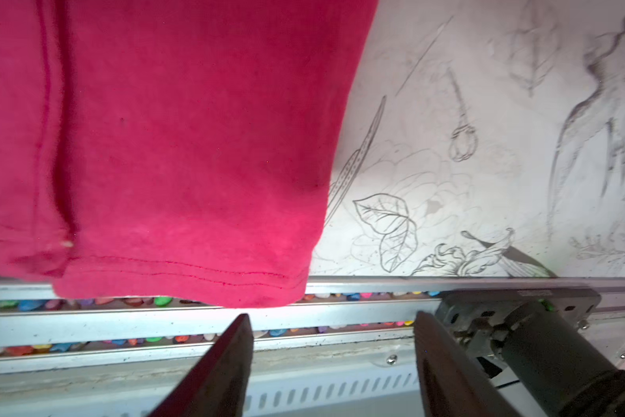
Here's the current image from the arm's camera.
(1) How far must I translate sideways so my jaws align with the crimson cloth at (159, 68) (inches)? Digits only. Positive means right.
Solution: -2.7
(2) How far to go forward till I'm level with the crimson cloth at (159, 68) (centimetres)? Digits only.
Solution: 4.4
